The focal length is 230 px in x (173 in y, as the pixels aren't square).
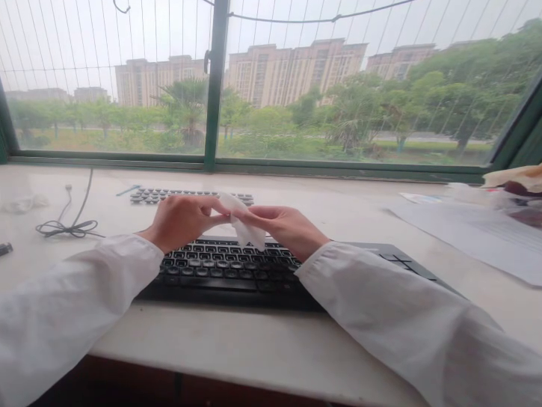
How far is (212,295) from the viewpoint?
28.9 cm

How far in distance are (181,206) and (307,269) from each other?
0.555 feet

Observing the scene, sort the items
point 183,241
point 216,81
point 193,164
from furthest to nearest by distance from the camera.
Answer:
point 193,164 → point 216,81 → point 183,241

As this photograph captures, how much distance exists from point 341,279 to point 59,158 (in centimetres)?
108.9

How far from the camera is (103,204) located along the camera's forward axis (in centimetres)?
47.5

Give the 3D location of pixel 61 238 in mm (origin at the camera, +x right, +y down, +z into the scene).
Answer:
(-359, 92, 326)

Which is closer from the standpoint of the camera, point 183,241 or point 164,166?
point 183,241

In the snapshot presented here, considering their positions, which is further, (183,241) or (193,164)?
(193,164)

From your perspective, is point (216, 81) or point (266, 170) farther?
point (266, 170)

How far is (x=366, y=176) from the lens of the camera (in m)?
1.024

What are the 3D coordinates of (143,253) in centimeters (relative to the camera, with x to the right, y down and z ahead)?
(-14.0, 7.9, 24.7)

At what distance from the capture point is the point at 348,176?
3.288 feet

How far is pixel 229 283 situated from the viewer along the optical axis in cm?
31.0

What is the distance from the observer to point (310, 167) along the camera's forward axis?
0.963 metres

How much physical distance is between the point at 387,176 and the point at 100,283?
102.7 cm

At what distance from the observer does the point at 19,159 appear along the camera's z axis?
2.345 ft

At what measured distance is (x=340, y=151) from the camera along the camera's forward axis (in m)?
7.041

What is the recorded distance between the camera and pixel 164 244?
10.88 inches

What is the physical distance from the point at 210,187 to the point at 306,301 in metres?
0.484

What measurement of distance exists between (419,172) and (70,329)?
1162 millimetres

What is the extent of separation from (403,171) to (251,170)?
53.9 centimetres

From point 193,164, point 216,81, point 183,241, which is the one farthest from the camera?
point 193,164

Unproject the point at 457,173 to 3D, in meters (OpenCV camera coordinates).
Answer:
(0.604, -0.152, 1.090)
